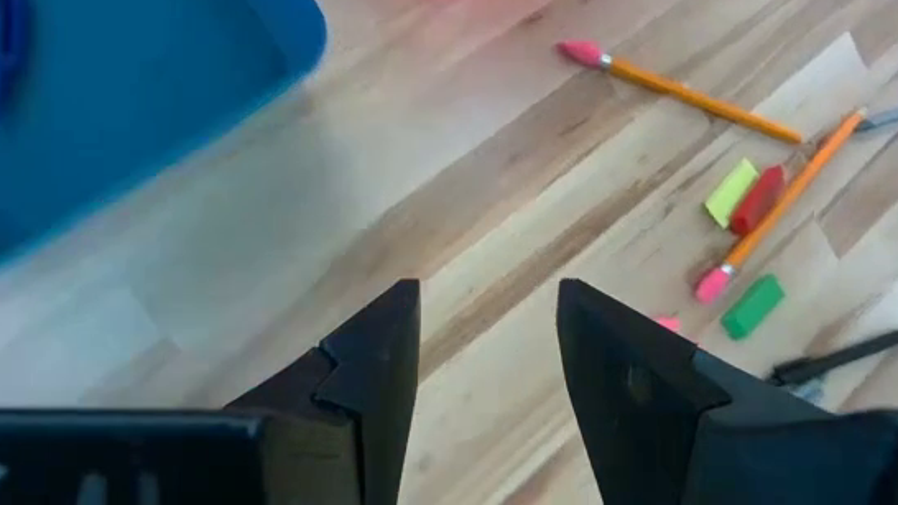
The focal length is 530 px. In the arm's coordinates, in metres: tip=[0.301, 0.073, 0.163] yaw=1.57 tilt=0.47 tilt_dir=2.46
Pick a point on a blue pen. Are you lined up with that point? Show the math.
Blue pen: at (5, 43)
Spot straight below the gripper: (364, 254)
Error right in the image ≈ -0.157 m
Error up in the image ≈ 0.095 m
Image right, in the arm's axes = (cos(yaw), sin(yaw)) = (cos(1.57), sin(1.57)) = (0.001, 1.000)
Image up, in the arm's axes = (-sin(yaw), cos(yaw)) = (-1.000, 0.001)
Move = error right × image right + error up × image up = -0.157 × (0.001, 1.000) + 0.095 × (-1.000, 0.001) = (-0.095, -0.157) m
New position = tip + move = (0.301, 0.073) + (-0.095, -0.157) = (0.206, -0.084) m
Distance to move = √((-0.095)² + (-0.157)²) = 0.184 m
Lined up (within 0.02 m)? 0.184 ≥ 0.02, so no
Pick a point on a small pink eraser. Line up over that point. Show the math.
Small pink eraser: at (711, 288)
Spot straight below the gripper: (364, 254)
Error right in the image ≈ 0.218 m
Error up in the image ≈ -0.025 m
Image right, in the arm's axes = (cos(yaw), sin(yaw)) = (cos(1.57), sin(1.57)) = (0.001, 1.000)
Image up, in the arm's axes = (-sin(yaw), cos(yaw)) = (-1.000, 0.001)
Move = error right × image right + error up × image up = 0.218 × (0.001, 1.000) + (-0.025) × (-1.000, 0.001) = (0.025, 0.218) m
New position = tip + move = (0.301, 0.073) + (0.025, 0.218) = (0.326, 0.291) m
Distance to move = √(0.025² + 0.218²) = 0.219 m
Lined up already (within 0.02 m)? 0.219 ≥ 0.02, so no
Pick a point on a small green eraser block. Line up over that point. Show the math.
Small green eraser block: at (765, 293)
Spot straight below the gripper: (364, 254)
Error right in the image ≈ 0.269 m
Error up in the image ≈ -0.031 m
Image right, in the arm's axes = (cos(yaw), sin(yaw)) = (cos(1.57), sin(1.57)) = (0.001, 1.000)
Image up, in the arm's axes = (-sin(yaw), cos(yaw)) = (-1.000, 0.001)
Move = error right × image right + error up × image up = 0.269 × (0.001, 1.000) + (-0.031) × (-1.000, 0.001) = (0.031, 0.269) m
New position = tip + move = (0.301, 0.073) + (0.031, 0.269) = (0.332, 0.342) m
Distance to move = √(0.031² + 0.269²) = 0.271 m
Lined up already (within 0.02 m)? 0.271 ≥ 0.02, so no
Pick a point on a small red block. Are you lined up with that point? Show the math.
Small red block: at (762, 198)
Spot straight below the gripper: (364, 254)
Error right in the image ≈ 0.256 m
Error up in the image ≈ 0.033 m
Image right, in the arm's axes = (cos(yaw), sin(yaw)) = (cos(1.57), sin(1.57)) = (0.001, 1.000)
Image up, in the arm's axes = (-sin(yaw), cos(yaw)) = (-1.000, 0.001)
Move = error right × image right + error up × image up = 0.256 × (0.001, 1.000) + 0.033 × (-1.000, 0.001) = (-0.033, 0.256) m
New position = tip + move = (0.301, 0.073) + (-0.033, 0.256) = (0.268, 0.329) m
Distance to move = √((-0.033)² + 0.256²) = 0.258 m
Lined up (within 0.02 m)? 0.258 ≥ 0.02, so no
